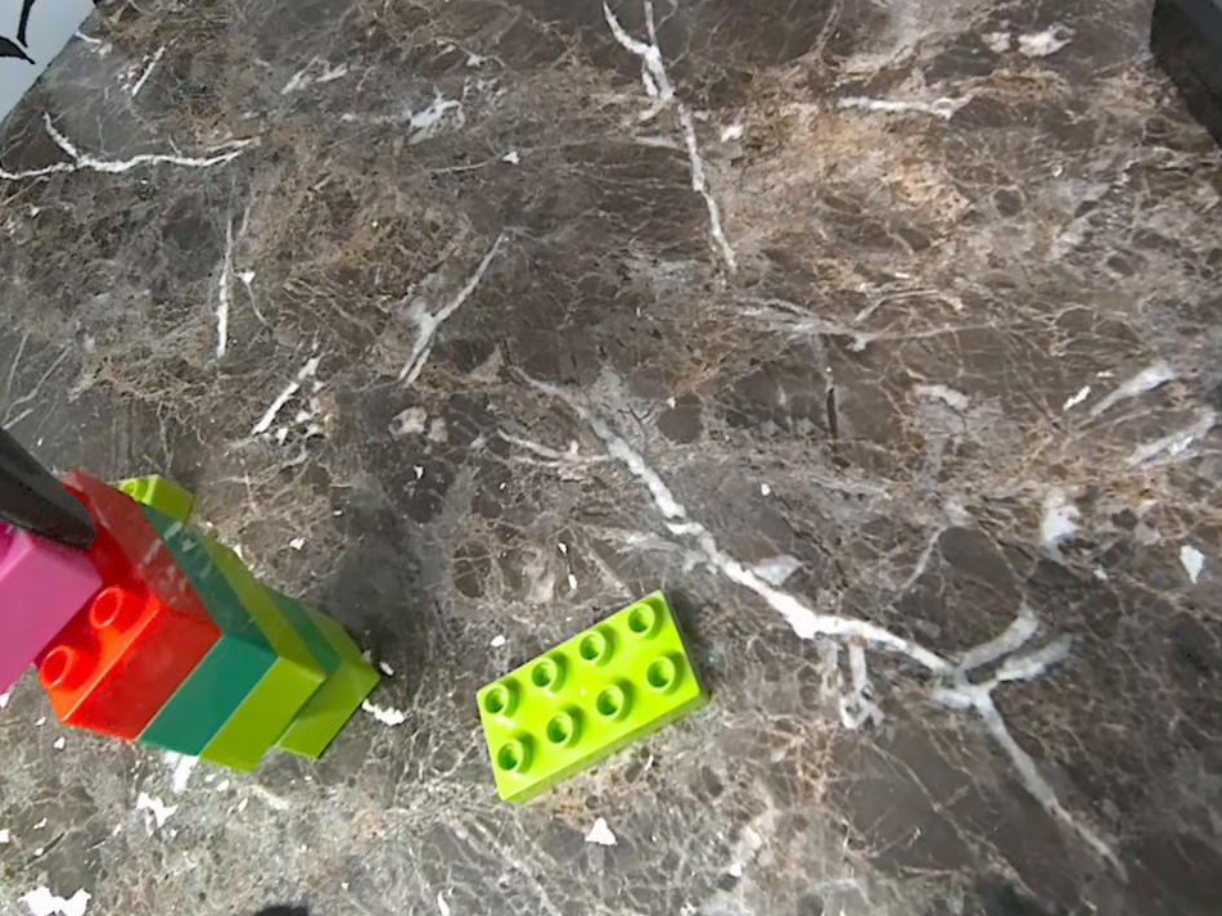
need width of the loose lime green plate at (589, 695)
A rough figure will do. 3 cm
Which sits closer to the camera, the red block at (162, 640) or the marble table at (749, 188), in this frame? the red block
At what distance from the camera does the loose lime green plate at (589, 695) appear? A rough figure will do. 25 cm
